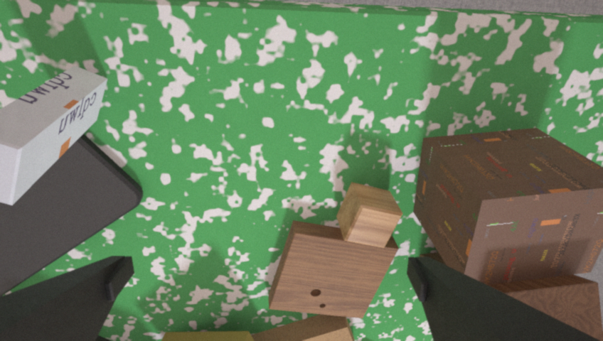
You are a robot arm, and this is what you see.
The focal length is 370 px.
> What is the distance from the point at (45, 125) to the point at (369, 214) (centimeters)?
17
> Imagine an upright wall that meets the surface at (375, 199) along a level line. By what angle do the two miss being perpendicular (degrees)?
90
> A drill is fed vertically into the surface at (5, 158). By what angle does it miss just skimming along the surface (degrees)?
90
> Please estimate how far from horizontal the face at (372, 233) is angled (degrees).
0
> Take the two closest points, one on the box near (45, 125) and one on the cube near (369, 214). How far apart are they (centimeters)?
15
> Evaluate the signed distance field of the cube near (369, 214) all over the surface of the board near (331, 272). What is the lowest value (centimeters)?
1
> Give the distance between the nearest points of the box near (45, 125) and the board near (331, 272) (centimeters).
14
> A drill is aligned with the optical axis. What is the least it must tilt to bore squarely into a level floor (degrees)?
30
